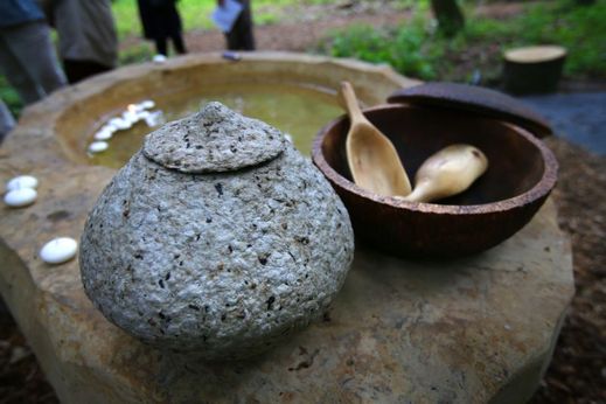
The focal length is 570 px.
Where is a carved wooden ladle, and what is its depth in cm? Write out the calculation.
Position in the image: (371, 152)
Edge pixels: (341, 83), (392, 195)
Size in the image = √((392 - 341)² + (195 - 83)²) = 123 px
True size ≈ 16.4 cm
Depth = focal length × true size / size in the image = 570 × 16.4 / 123 = 76.0 cm
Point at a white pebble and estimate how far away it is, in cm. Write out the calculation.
Position in the image: (58, 250)
Edge pixels: (40, 257), (77, 244)
Size in the image = √((77 - 40)² + (257 - 244)²) = 39 px
True size ≈ 4.7 cm
Depth = focal length × true size / size in the image = 570 × 4.7 / 39 = 68.7 cm
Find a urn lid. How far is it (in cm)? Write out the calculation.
Position in the image: (214, 141)
Edge pixels: (144, 145), (285, 139)
Size in the image = √((285 - 144)² + (145 - 139)²) = 141 px
True size ≈ 12.7 cm
Depth = focal length × true size / size in the image = 570 × 12.7 / 141 = 51.3 cm
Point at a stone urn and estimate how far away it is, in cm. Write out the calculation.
Position in the image: (215, 238)
Edge pixels: (79, 264), (348, 217)
Size in the image = √((348 - 79)² + (264 - 217)²) = 273 px
True size ≈ 23.6 cm
Depth = focal length × true size / size in the image = 570 × 23.6 / 273 = 49.3 cm
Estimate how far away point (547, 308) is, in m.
0.629
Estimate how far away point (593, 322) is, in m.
0.951
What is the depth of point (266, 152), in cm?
51.0
